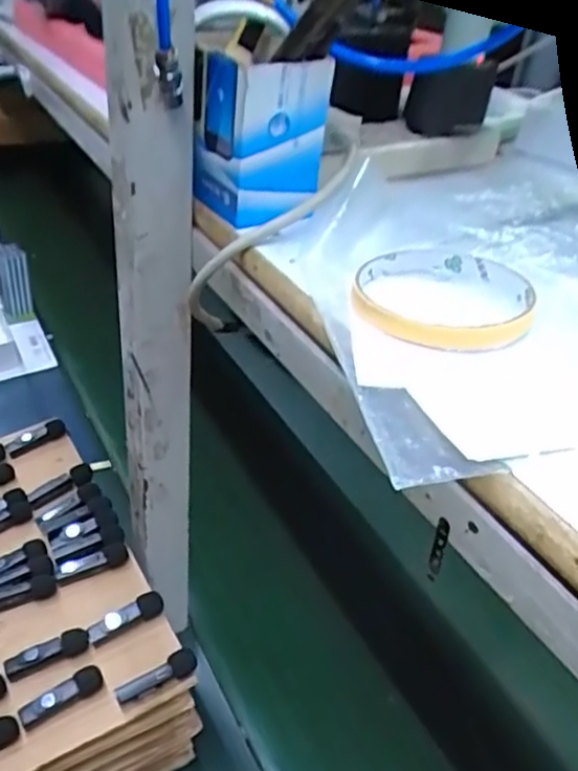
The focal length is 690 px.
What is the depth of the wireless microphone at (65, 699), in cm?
51.5
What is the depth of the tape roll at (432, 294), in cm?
32.3
